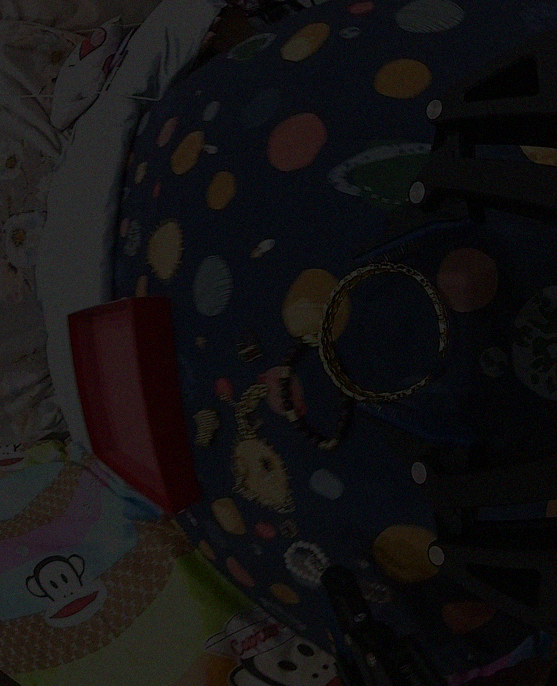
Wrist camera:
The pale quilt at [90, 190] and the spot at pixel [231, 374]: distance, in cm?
About 53.0 cm

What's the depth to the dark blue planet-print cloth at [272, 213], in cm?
About 18.8 cm

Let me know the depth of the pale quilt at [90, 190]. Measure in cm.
About 45.8 cm

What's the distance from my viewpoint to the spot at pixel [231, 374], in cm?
About 23.9 cm

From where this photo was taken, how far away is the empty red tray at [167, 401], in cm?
About 27.3 cm

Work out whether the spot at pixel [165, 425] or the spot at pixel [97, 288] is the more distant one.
The spot at pixel [97, 288]

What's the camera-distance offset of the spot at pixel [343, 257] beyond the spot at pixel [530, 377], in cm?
About 6.0 cm

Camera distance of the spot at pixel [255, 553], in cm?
About 25.8 cm

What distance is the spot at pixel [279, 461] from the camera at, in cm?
About 21.5 cm

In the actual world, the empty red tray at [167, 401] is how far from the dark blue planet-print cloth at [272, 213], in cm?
About 19.8 cm

